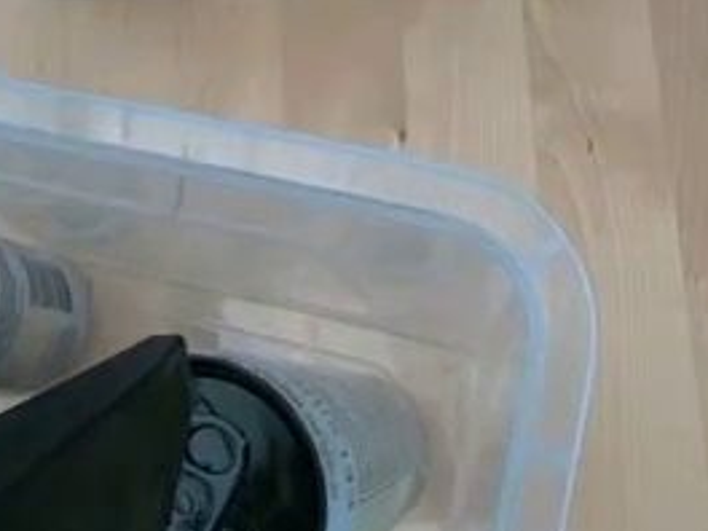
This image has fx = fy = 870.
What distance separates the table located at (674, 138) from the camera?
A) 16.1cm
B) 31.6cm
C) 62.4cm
B) 31.6cm
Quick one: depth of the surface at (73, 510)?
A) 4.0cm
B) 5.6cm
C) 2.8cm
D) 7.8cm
D) 7.8cm
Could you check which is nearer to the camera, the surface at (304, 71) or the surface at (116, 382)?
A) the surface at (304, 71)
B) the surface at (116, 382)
B) the surface at (116, 382)
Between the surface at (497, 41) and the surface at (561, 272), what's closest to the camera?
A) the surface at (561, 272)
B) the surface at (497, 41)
A) the surface at (561, 272)
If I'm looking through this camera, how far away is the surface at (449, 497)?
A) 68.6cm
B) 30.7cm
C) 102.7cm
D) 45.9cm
B) 30.7cm
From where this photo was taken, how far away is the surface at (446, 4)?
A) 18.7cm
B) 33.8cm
B) 33.8cm
